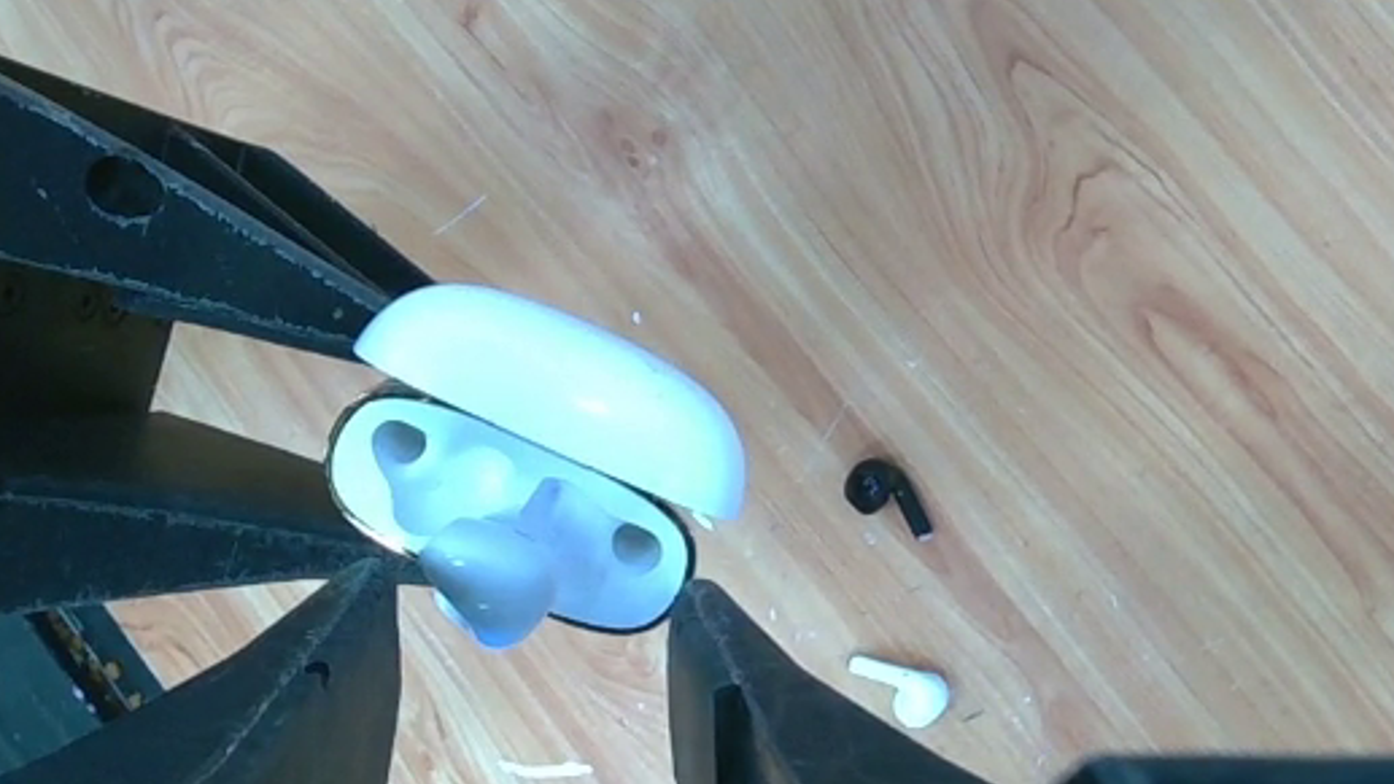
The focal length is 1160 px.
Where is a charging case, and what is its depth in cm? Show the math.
Position in the image: (505, 475)
Opposite edges: (435, 586), (612, 335)
Span in the image = √((612 − 435)² + (586 − 335)²) = 307 px
Actual span ≈ 4.0 cm
Distance from the camera = focal length × actual span / span in the image = 1160 × 4.0 / 307 = 15.1 cm
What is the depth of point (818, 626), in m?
0.38
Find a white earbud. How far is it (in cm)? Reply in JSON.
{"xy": [926, 696], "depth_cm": 36.3}
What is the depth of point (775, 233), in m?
0.37
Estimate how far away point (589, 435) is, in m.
0.14
